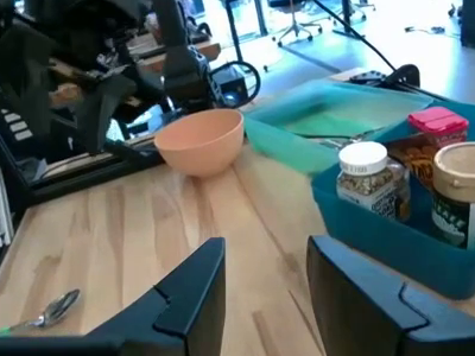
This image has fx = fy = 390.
<question>Compared to 7 centimetres, is the peach bowl wider? Return a boolean.</question>
<answer>True</answer>
<question>Compared to 4 centimetres, is the white-capped jar at (374, 177) wider? Return a boolean.</question>
<answer>True</answer>
<question>Which of the peach bowl and the white-capped jar at (374, 177) is at the greater distance from the camera?</question>
<answer>peach bowl</answer>
